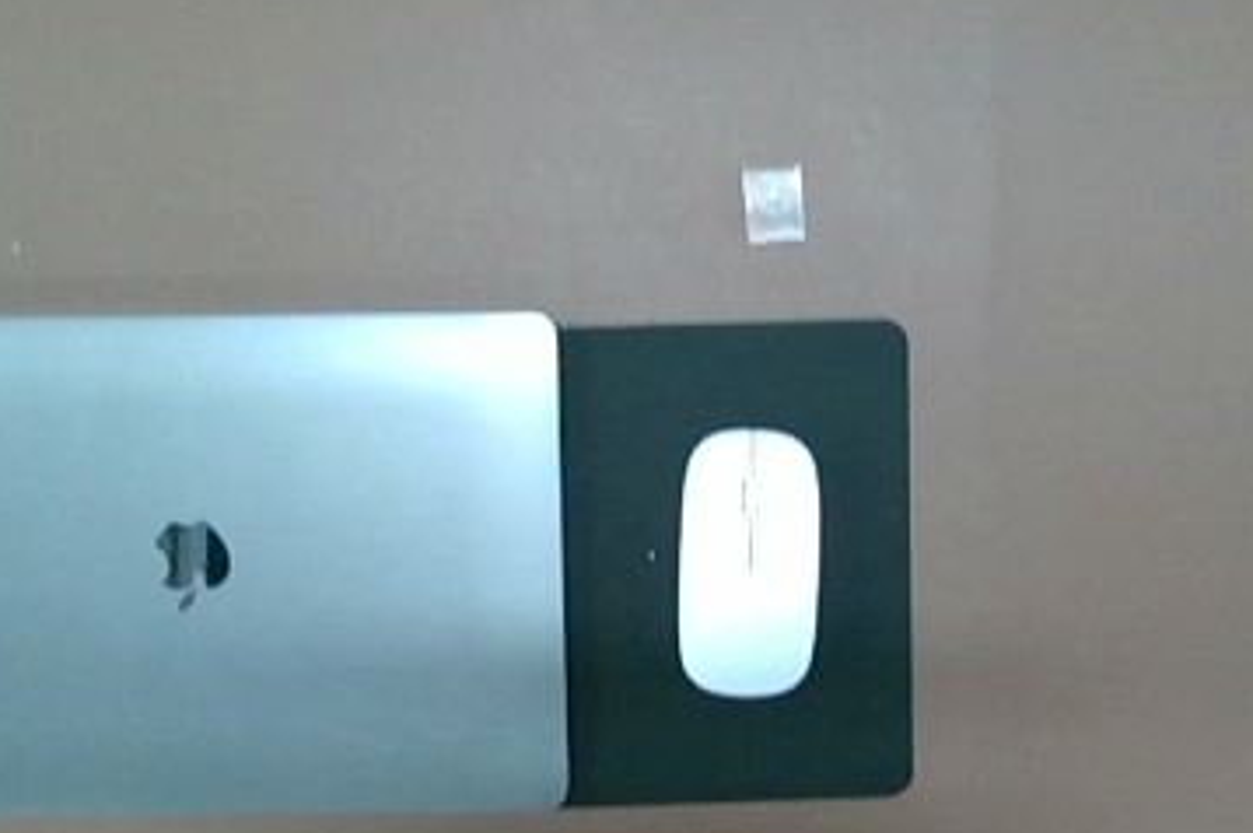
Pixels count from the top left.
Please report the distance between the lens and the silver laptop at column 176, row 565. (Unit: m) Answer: Roughly 0.563 metres.
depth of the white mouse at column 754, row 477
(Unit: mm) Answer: Roughly 575 millimetres.
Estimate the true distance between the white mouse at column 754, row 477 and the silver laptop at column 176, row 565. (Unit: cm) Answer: Roughly 24.3 centimetres.
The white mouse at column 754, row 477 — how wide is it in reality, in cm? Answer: Roughly 5.8 centimetres.
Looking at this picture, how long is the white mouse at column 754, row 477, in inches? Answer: Roughly 4.6 inches.
